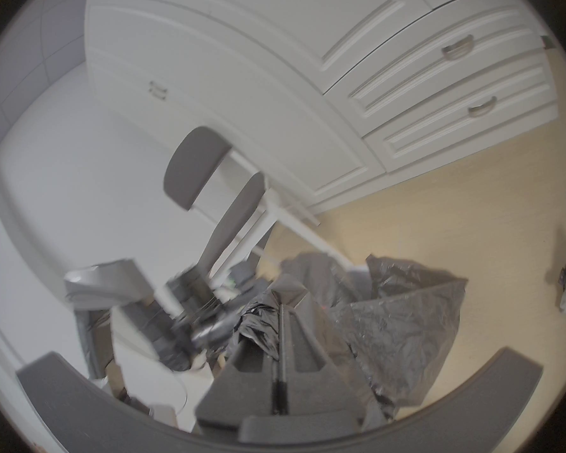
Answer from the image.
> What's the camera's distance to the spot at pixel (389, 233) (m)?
Its depth is about 0.513 m.
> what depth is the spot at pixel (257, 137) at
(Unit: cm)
The depth is 61.7 cm.
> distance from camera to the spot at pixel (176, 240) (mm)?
Maybe 956 mm.
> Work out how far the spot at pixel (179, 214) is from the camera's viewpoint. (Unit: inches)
Around 39.2 in.
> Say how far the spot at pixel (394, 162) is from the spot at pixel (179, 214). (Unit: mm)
~1218 mm
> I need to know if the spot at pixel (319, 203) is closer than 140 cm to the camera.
Yes
